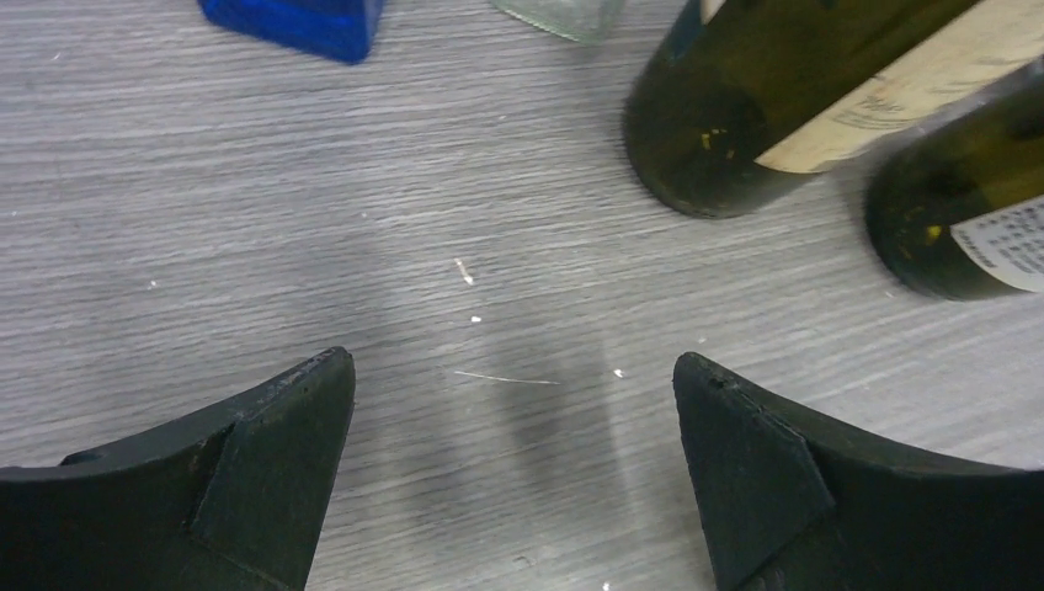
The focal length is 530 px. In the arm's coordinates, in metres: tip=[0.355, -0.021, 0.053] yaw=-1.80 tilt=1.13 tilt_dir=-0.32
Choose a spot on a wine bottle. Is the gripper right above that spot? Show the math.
Wine bottle: pixel (954, 193)
Spot straight below the gripper: (494, 376)
Error right in the picture ≈ 0.162 m
Error up in the picture ≈ 0.063 m
Picture right, in the arm's axes = (cos(yaw), sin(yaw)) = (cos(-1.80), sin(-1.80)) = (-0.227, -0.974)
Picture up, in the arm's axes = (-sin(yaw), cos(yaw)) = (0.974, -0.227)
Move = error right × picture right + error up × picture up = 0.162 × (-0.227, -0.974) + 0.063 × (0.974, -0.227) = (0.025, -0.172) m
Target = tip + move = (0.355, -0.021) + (0.025, -0.172) = (0.380, -0.193) m
Distance to move = √(0.025² + (-0.172)²) = 0.174 m
Lined up (within 0.02 m)? 0.174 ≥ 0.02, so no
